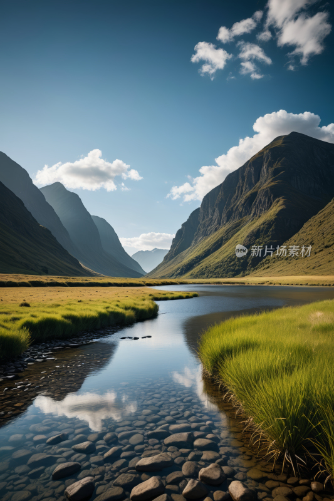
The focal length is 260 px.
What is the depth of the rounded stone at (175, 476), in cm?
553.9
